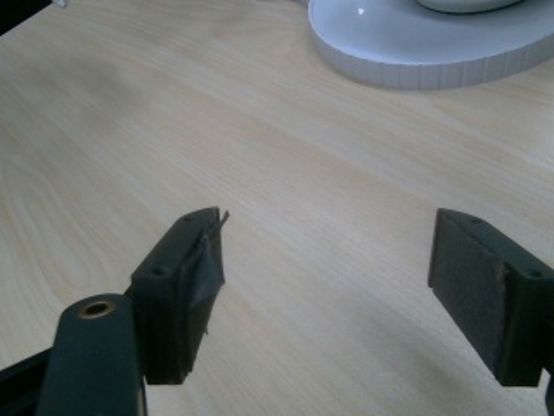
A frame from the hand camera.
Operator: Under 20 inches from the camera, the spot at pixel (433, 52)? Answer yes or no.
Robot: yes
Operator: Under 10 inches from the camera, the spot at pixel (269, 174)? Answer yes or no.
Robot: yes
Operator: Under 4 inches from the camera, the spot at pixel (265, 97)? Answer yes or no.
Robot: no
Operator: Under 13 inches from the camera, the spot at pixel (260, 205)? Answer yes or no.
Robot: yes
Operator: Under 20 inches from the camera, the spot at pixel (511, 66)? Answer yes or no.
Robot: yes
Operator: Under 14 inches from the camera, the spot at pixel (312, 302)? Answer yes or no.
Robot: yes
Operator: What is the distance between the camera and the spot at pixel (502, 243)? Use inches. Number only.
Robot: 3.0
